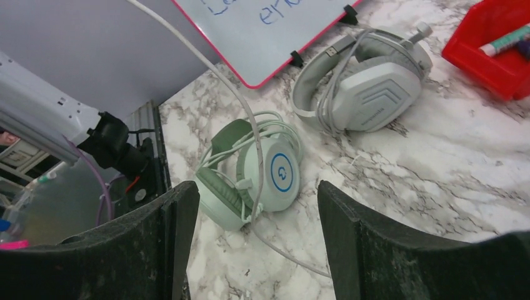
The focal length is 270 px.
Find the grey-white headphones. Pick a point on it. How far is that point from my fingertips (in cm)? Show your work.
Where the fingertips would meet: at (256, 186), depth ≈ 14.9 cm
Grey-white headphones: at (372, 90), depth ≈ 33.6 cm
Ahead = object depth - fingertip depth = 33.6 - 14.9 = 18.7 cm
Right of the fingertips ≈ 13.8 cm
Down from the fingertips ≈ -9.5 cm
Distance = √(ahead² + right² + down²) = √(18.7² + 13.8² + (-9.5)²) = 25.1 cm
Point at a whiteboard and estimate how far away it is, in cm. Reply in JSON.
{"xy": [254, 30], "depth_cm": 56.7}
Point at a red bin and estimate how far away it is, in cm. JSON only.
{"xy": [495, 17], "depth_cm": 35.8}
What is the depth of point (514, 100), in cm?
33.4
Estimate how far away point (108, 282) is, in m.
0.07
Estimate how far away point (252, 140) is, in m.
0.39
